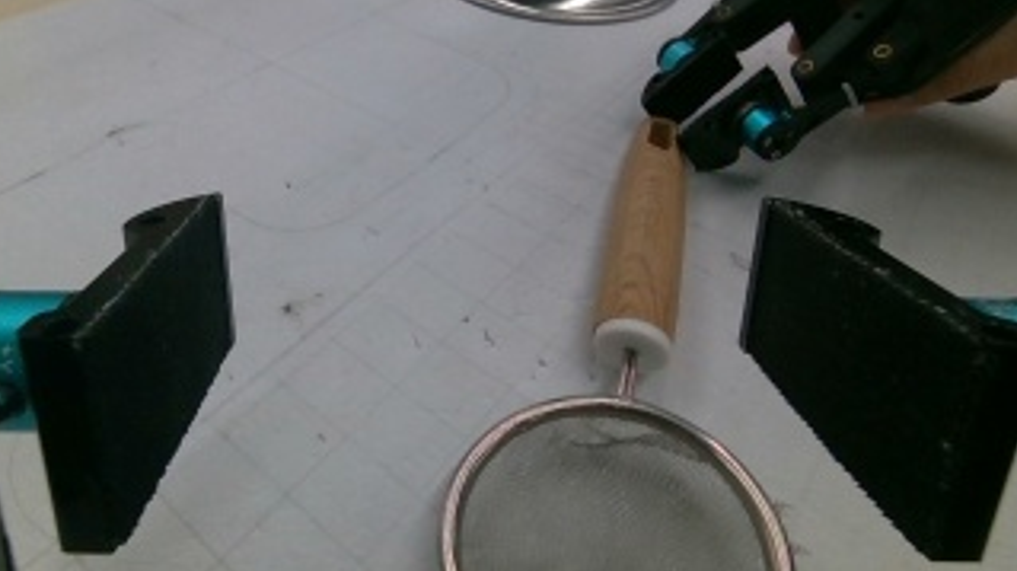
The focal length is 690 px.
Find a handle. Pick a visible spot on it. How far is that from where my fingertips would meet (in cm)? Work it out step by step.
Where the fingertips would meet: pixel (480, 246), depth ~ 11.4 cm
Handle: pixel (642, 250), depth ~ 20.4 cm
Forward = object depth - fingertip depth = 20.4 - 11.4 = 9.0 cm
Right of the fingertips ~ 5.6 cm
Down from the fingertips ~ 0.7 cm
Total distance = sqrt(forward**2 + right**2 + down**2) = sqrt(9.0**2 + 5.6**2 + 0.7**2) = 10.6 cm
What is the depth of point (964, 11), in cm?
21.1
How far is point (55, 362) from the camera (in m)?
0.066
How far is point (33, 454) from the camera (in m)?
0.168
